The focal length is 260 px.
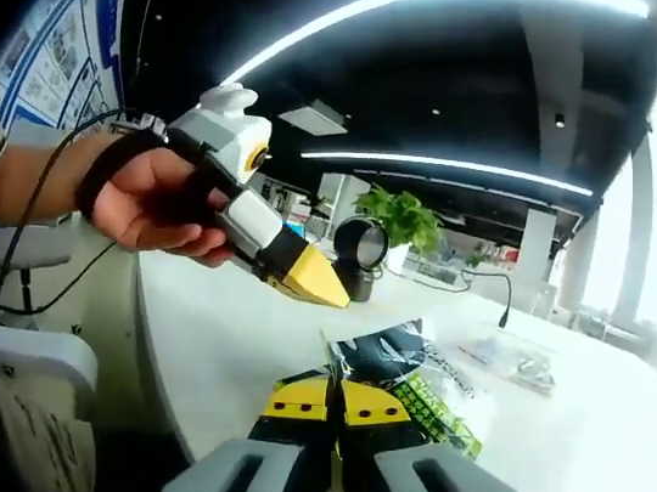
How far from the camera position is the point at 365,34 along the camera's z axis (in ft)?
6.300

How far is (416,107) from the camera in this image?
2.921 meters

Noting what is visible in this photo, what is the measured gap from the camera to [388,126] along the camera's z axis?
3681mm

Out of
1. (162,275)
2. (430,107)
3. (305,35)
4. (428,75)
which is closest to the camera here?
(162,275)

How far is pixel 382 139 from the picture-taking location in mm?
4113

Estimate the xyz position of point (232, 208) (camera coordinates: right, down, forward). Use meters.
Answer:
(-0.054, -0.022, 0.138)

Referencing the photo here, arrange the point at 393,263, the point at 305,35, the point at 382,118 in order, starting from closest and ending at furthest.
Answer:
the point at 393,263 < the point at 305,35 < the point at 382,118

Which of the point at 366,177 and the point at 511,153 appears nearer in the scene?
the point at 511,153

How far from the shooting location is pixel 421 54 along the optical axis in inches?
76.14

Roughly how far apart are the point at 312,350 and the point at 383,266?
0.793m

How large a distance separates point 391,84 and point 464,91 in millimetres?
893

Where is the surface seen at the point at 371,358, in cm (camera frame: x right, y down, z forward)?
(2.7, 7.3, 15.4)

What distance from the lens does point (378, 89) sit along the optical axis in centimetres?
281.7

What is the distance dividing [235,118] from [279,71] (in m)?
3.701

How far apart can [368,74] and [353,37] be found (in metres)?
0.642

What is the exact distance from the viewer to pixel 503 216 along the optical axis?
14.379 feet

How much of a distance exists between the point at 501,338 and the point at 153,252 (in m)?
0.623

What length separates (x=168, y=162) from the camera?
0.140m

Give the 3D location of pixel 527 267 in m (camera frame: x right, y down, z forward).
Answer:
(3.852, 0.398, 3.913)

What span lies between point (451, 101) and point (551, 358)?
10.266ft

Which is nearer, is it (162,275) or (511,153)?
(162,275)

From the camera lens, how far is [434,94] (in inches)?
98.36

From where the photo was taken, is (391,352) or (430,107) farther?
(430,107)
